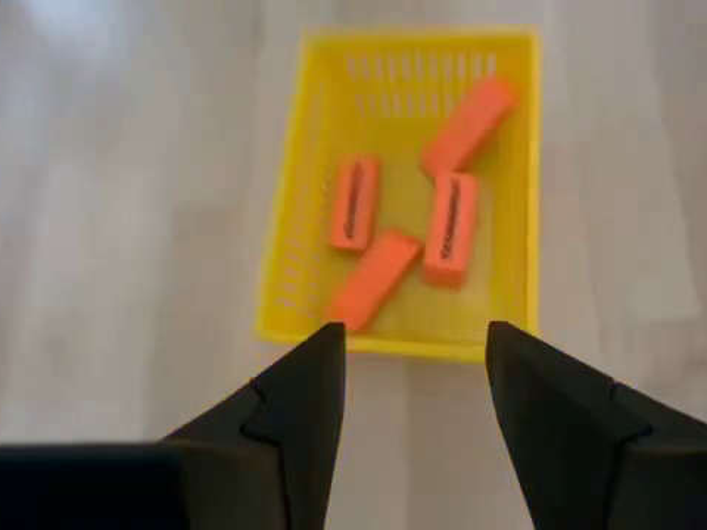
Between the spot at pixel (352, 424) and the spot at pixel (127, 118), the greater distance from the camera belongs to the spot at pixel (127, 118).
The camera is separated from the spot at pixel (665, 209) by 23 cm.
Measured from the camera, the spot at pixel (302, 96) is 22 cm away.
